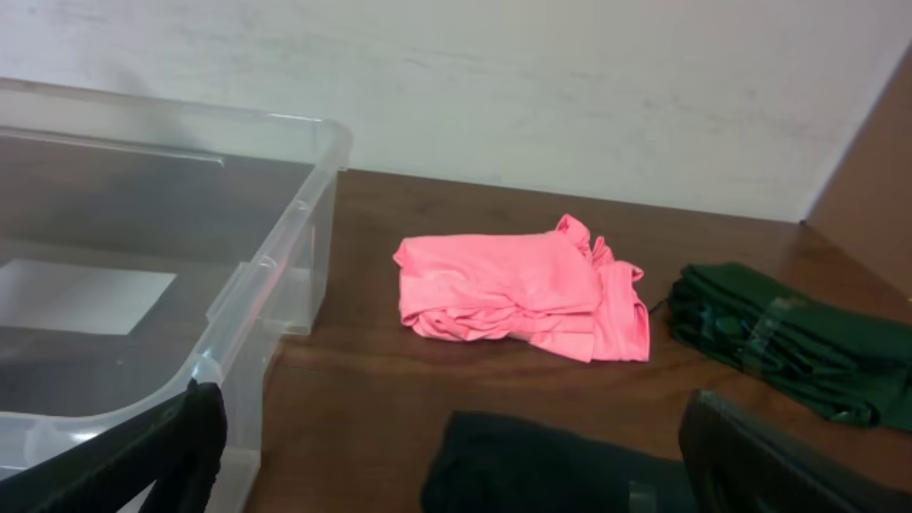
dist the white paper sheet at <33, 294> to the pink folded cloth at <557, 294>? I'd say 38.1 cm.
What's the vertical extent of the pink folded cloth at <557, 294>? Its top is 5.2 cm up.
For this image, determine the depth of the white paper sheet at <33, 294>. Around 32.7 cm.
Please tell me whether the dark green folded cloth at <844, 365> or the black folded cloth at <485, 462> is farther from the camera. The more distant is the dark green folded cloth.
